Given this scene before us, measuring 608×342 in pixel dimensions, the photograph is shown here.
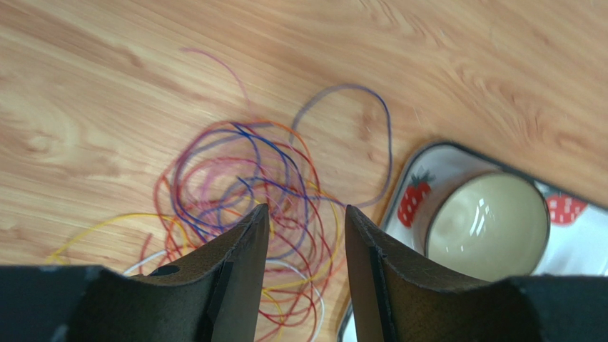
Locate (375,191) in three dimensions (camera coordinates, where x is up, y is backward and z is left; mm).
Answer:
(-18, -318, -69)

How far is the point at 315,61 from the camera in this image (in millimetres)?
281

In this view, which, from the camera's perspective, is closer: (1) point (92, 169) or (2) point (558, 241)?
(1) point (92, 169)

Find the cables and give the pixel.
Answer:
(250,193)

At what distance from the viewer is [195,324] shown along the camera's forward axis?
5.5 cm

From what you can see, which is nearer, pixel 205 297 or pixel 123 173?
pixel 205 297

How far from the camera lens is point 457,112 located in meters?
0.322

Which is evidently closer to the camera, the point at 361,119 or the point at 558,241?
the point at 361,119

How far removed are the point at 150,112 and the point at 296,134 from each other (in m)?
0.127

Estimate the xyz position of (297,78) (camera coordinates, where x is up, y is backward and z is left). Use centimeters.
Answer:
(8.8, -28.1, 1.0)

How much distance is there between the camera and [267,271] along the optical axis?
1.012 feet

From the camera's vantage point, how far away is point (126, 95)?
0.833ft

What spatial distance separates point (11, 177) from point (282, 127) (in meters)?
0.226

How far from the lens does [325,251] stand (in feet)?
1.043

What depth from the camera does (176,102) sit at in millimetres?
263

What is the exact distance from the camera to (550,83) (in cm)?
33.9

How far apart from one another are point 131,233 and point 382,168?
9.68 inches

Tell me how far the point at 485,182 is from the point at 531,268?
10.1 cm
